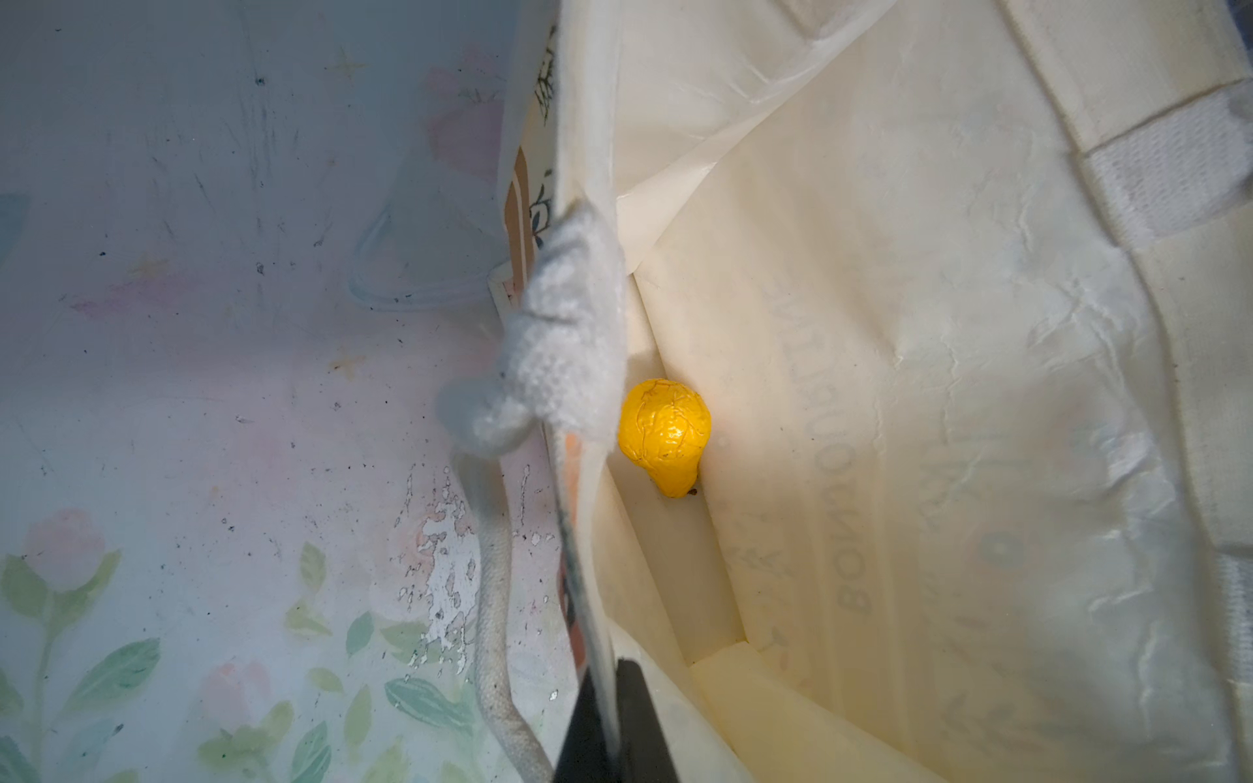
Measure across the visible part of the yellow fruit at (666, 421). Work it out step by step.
True size ≈ 6.3 cm
Endpoints: (650, 476), (678, 382)
Size in pixels = √((678 - 650)² + (476 - 382)²) = 98 px
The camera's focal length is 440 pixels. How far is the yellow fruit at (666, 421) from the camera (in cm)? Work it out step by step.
Depth = focal length · true size / size in pixels = 440 · 6.3 / 98 = 28.3 cm
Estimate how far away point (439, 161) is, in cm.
34.3
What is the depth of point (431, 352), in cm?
32.7
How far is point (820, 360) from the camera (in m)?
0.244
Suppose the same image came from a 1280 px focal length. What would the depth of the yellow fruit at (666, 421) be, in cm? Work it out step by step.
Depth = focal length · true size / size in pixels = 1280 · 6.3 / 98 = 82.3 cm
